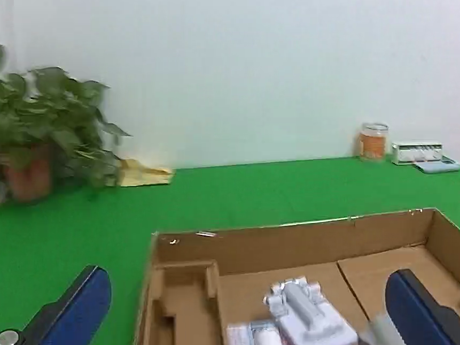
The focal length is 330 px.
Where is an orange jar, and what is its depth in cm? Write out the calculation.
Location: (373, 143)
Edge pixels: (370, 160), (373, 123)
Apparent size = √((373 - 370)² + (160 - 123)²) = 37 px
True size ≈ 10.4 cm
Distance = focal length · true size / apparent size = 330 · 10.4 / 37 = 92.8 cm
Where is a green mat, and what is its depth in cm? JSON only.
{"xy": [58, 261], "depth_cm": 46.8}
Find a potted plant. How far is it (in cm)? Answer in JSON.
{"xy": [31, 127], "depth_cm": 54.0}
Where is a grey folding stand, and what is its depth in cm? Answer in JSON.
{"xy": [312, 322], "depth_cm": 29.5}
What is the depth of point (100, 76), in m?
0.756
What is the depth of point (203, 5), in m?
0.735
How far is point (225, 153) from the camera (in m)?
0.875
